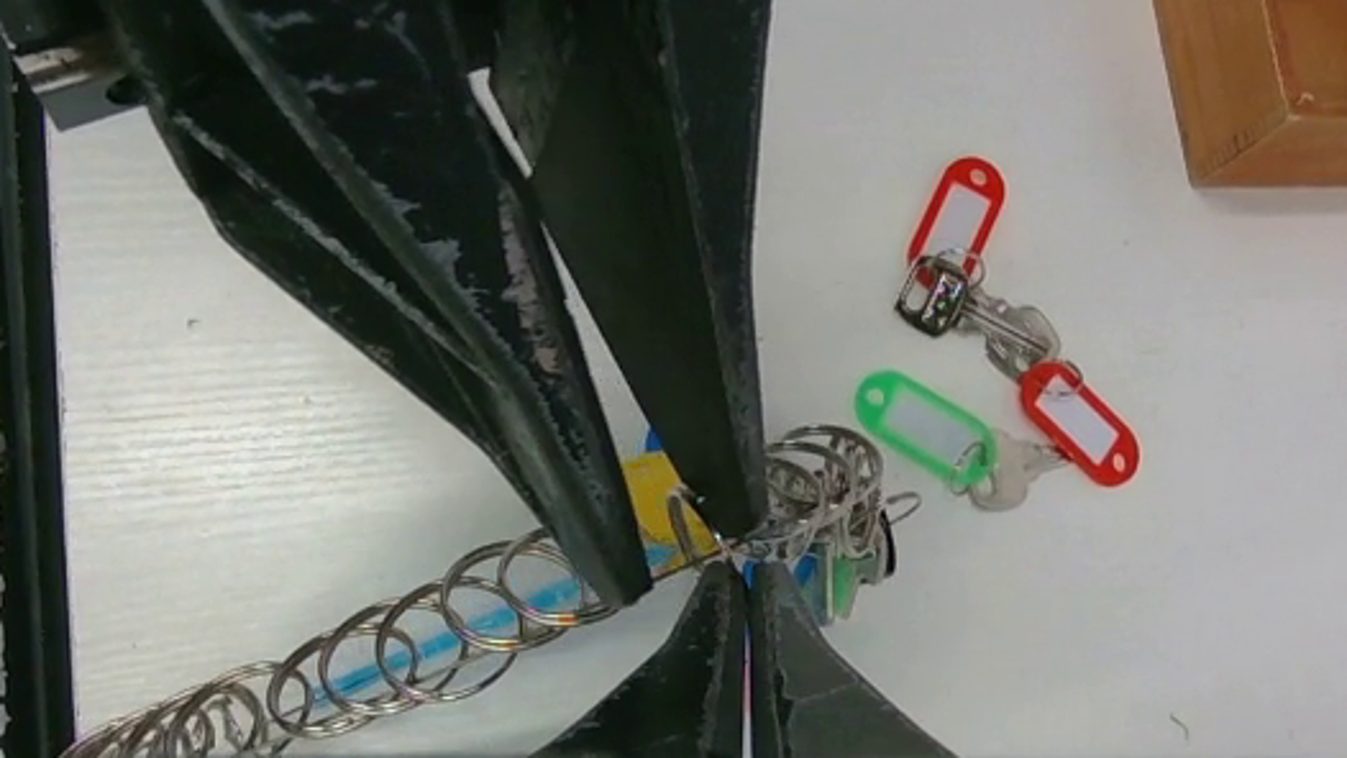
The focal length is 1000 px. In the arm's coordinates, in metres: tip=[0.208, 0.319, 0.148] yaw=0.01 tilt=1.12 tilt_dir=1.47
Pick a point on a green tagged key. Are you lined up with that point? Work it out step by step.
Green tagged key: pixel (902, 413)
Spot straight below the gripper: (638, 628)
Error right in the picture ≈ 0.080 m
Error up in the picture ≈ 0.067 m
Picture right, in the arm's axes = (cos(yaw), sin(yaw)) = (cos(0.01), sin(0.01)) = (1.000, 0.010)
Picture up, in the arm's axes = (-sin(yaw), cos(yaw)) = (-0.010, 1.000)
Move = error right * picture right + error up * picture up = 0.080 * (1.000, 0.010) + 0.067 * (-0.010, 1.000) = (0.079, 0.068) m
Goal = tip + move = (0.208, 0.319) + (0.079, 0.068) = (0.287, 0.387) m
Distance to move = sqrt(0.079^2 + 0.068^2) = 0.104 m
Lined up (within 0.02 m)? 0.104 >= 0.02, so no
